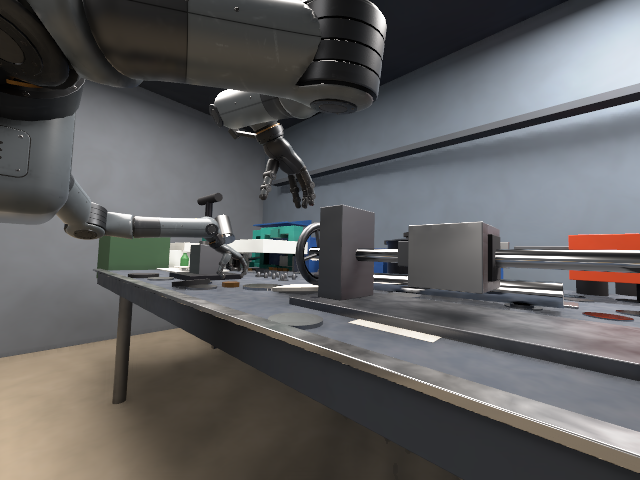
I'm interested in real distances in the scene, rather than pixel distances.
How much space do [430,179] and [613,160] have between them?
1.111 meters

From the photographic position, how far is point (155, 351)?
2.453 metres

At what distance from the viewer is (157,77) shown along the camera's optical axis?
0.266 metres

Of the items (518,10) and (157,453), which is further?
(518,10)

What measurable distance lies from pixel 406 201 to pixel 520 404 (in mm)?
2461

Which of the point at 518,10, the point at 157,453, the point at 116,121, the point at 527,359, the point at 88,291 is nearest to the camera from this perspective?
the point at 527,359

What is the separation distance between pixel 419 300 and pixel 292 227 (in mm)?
1493

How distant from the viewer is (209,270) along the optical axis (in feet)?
4.434

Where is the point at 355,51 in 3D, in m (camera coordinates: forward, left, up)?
(0.250, -0.033, 0.174)

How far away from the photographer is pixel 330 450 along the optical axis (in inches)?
50.09

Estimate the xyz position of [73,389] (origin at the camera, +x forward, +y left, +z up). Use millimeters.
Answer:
(1753, 1597, -969)

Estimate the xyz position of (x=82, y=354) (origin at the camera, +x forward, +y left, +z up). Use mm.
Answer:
(2334, 2049, -988)

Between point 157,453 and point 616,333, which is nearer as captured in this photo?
point 616,333

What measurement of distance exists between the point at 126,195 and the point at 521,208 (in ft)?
11.888

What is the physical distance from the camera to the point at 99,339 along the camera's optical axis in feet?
8.783

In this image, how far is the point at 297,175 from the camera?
679 millimetres

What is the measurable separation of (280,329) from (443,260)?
0.335 m

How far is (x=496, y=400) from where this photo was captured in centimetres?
23.9

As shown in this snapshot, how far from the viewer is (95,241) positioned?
266.7 centimetres

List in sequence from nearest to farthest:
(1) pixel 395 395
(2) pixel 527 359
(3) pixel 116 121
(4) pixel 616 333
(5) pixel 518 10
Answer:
(1) pixel 395 395, (2) pixel 527 359, (4) pixel 616 333, (5) pixel 518 10, (3) pixel 116 121

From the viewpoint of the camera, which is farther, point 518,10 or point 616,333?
point 518,10

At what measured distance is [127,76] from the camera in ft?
0.870

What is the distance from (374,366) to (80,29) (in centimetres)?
41.7
